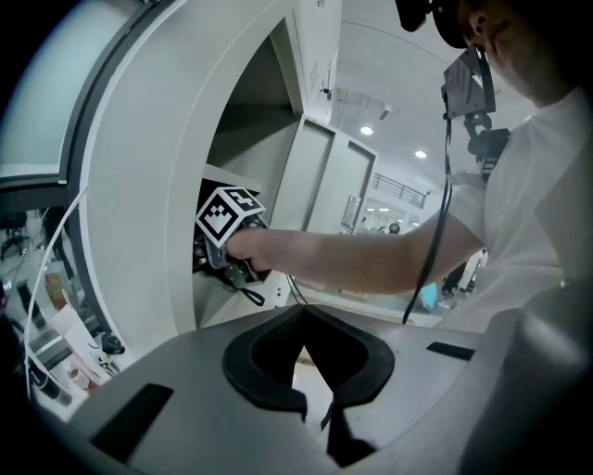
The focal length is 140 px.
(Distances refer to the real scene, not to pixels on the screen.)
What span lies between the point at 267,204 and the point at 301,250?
0.22 m

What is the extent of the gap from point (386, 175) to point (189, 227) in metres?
7.33

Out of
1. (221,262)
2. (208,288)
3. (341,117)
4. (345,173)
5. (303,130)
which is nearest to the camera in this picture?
(221,262)

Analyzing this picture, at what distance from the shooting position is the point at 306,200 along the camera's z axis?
0.37 metres

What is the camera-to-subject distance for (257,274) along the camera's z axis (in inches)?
9.15

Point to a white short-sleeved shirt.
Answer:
(532,176)

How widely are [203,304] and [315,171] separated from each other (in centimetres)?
38.4

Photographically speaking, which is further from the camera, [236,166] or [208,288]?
[236,166]

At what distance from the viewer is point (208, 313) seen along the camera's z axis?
0.18 m

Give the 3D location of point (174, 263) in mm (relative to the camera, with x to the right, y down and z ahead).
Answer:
(-102, 21, 93)

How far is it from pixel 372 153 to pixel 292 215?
313mm

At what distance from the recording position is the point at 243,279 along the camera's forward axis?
8.91 inches

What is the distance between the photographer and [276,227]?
37.3 centimetres

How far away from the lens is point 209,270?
0.27m

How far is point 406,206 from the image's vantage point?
5.57 meters

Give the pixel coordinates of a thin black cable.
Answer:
[446,167]

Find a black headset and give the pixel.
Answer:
(444, 22)

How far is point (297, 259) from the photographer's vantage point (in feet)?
0.64

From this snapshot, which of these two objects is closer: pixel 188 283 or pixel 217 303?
pixel 188 283

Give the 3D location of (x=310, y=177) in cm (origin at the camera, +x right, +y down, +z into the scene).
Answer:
(3.2, -15.8, 35.3)
